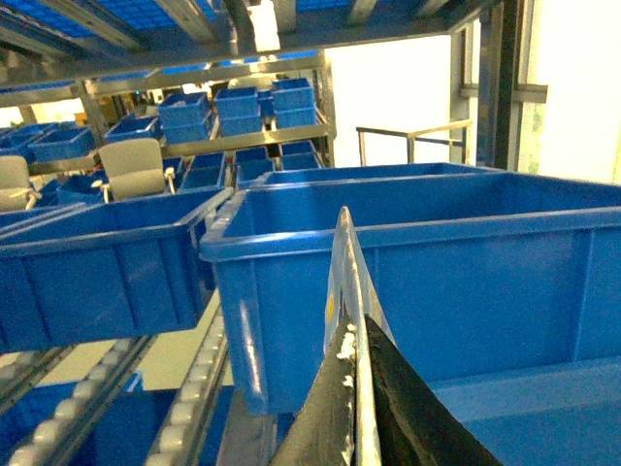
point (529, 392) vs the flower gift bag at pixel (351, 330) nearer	the flower gift bag at pixel (351, 330)
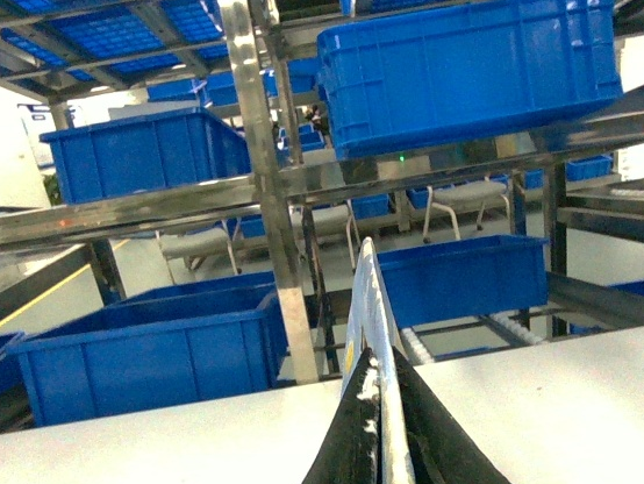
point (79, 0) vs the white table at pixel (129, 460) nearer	the white table at pixel (129, 460)
